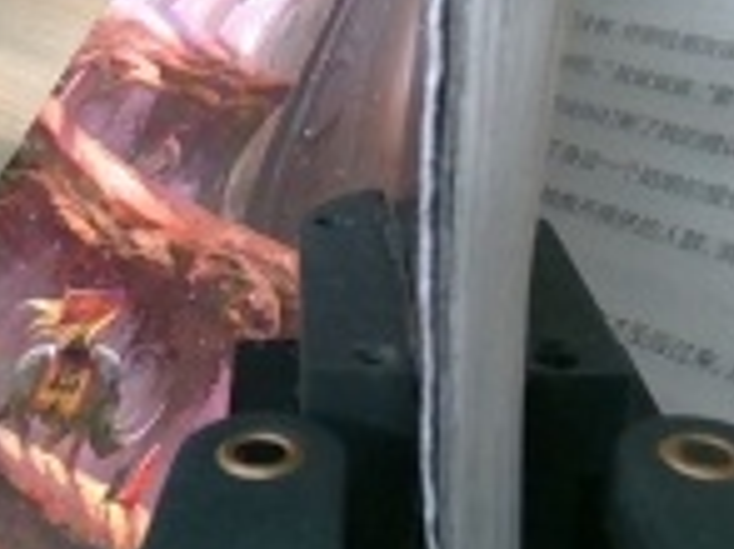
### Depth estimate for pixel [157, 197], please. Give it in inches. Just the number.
7

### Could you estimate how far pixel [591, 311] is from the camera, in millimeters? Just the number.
87

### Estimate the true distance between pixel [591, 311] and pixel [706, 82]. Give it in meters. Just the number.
0.07

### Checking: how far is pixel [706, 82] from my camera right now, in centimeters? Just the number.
15

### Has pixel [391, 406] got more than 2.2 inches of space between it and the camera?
yes

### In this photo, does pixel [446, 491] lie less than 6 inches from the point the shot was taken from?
yes

